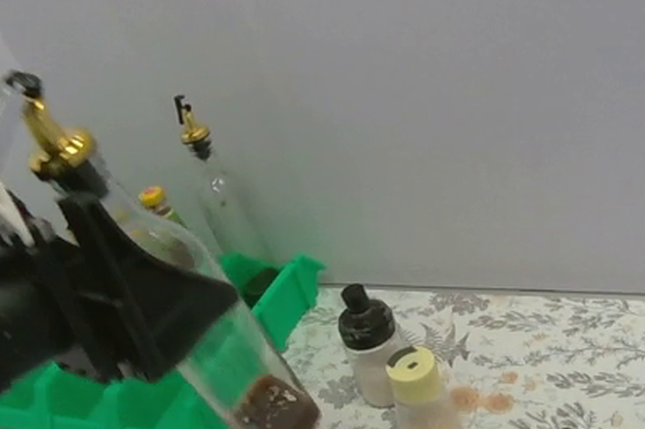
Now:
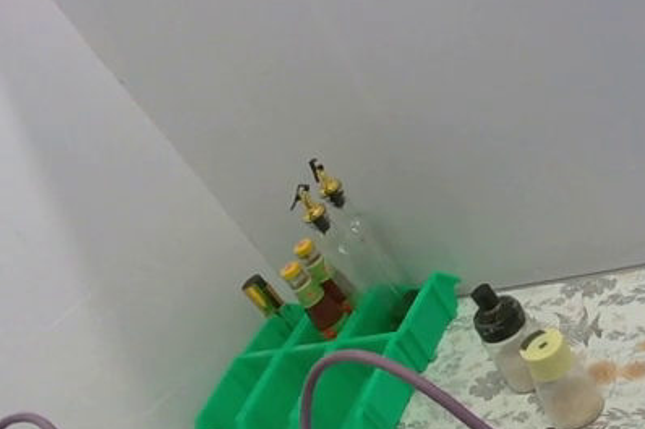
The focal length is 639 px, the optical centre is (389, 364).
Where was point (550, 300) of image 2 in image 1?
[418, 308]
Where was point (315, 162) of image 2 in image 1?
[181, 100]
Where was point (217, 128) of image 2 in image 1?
[64, 27]
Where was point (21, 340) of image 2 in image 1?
out of view
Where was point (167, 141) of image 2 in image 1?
out of view
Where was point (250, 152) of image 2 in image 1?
[102, 68]
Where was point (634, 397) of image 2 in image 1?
out of view
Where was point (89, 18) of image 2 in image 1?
out of view
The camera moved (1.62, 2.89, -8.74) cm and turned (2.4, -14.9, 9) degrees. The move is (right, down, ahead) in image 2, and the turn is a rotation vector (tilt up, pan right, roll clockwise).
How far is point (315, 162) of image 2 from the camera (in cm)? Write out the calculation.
In image 1: (181, 100)
Lens distortion: small
Corrected for the turn = (181, 100) rotated by (-2.4, 14.9, -9) degrees = (322, 165)
Shift in x = 322 − 315 = 7 px, too small to triangulate
Depth ≈ 86.0 cm
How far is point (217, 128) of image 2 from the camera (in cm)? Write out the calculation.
In image 1: (64, 27)
Lens distortion: small
Corrected for the turn = (64, 27) rotated by (-2.4, 14.9, -9) degrees = (216, 127)
Shift in x = 216 − 217 = -1 px, too small to triangulate
Depth ≈ 98.7 cm
